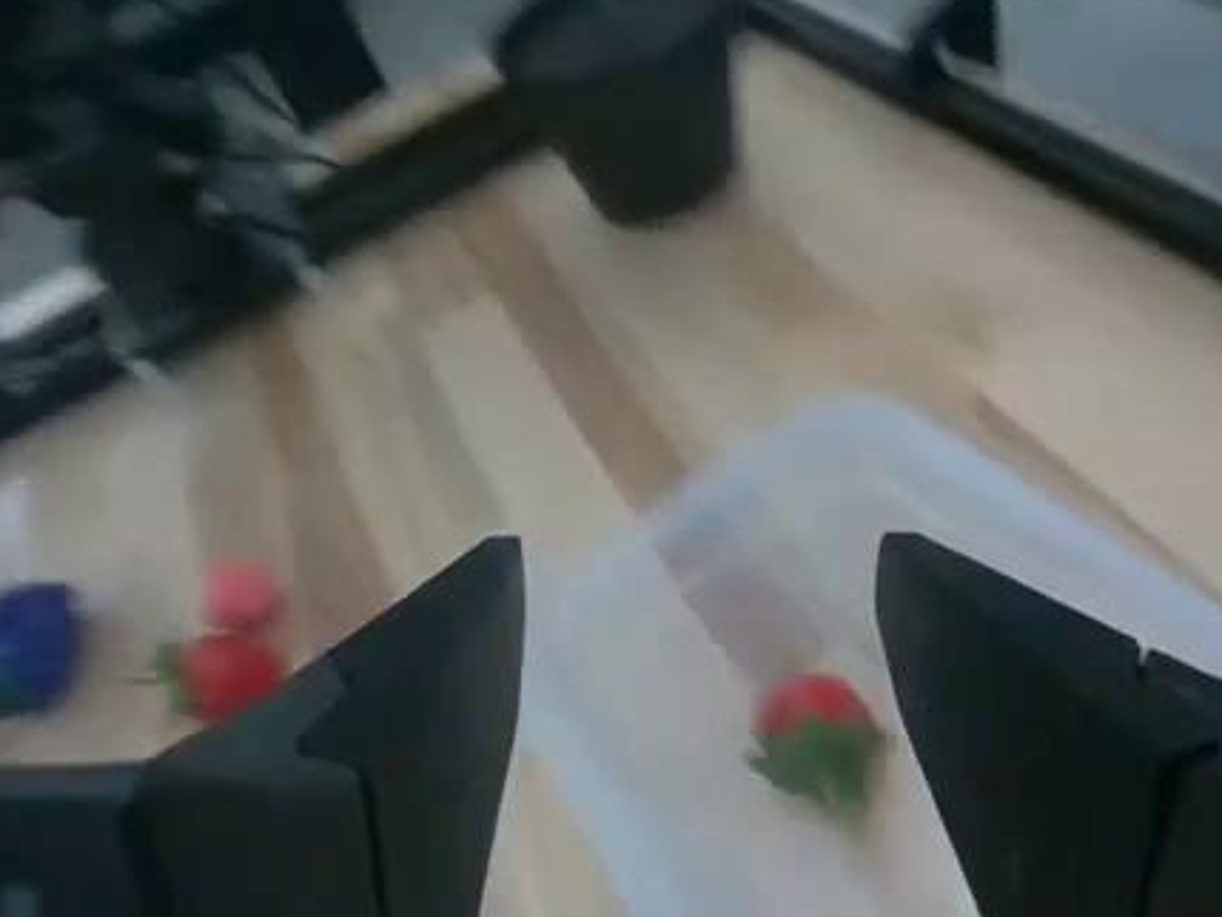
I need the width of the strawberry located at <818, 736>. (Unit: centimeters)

3.4 cm

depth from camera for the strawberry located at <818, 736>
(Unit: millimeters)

240 mm

